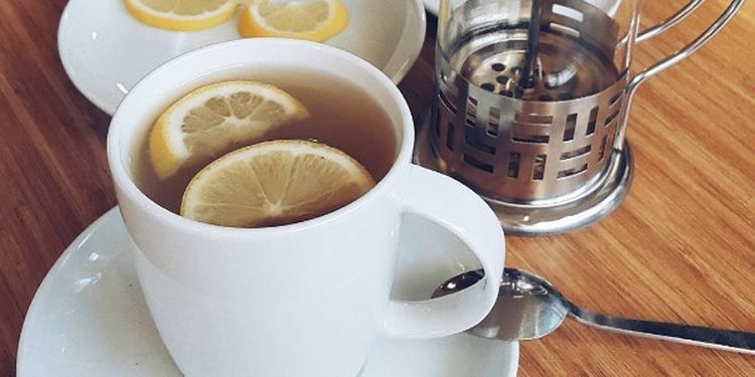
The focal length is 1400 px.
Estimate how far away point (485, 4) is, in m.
0.55
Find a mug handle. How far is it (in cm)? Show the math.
Position in the image: (471, 232)
Edges: (443, 335), (453, 180)
Apparent size = √((453 − 443)² + (335 − 180)²) = 155 px
Physical size ≈ 4.5 cm
Distance from the camera = focal length × physical size ÷ apparent size = 1400 × 4.5 ÷ 155 = 40.6 cm
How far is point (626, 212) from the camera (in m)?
0.51
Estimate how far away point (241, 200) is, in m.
0.40
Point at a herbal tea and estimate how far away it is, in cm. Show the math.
Position in the image: (298, 122)
Edges: (133, 164), (391, 126)
Apparent size = √((391 − 133)² + (164 − 126)²) = 261 px
Physical size ≈ 8.0 cm
Distance from the camera = focal length × physical size ÷ apparent size = 1400 × 8.0 ÷ 261 = 42.9 cm
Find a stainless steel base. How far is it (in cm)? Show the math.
Position in the image: (557, 210)
Edges: (414, 160), (617, 204)
Apparent size = √((617 − 414)² + (204 − 160)²) = 208 px
Physical size ≈ 7.7 cm
Distance from the camera = focal length × physical size ÷ apparent size = 1400 × 7.7 ÷ 208 = 51.8 cm
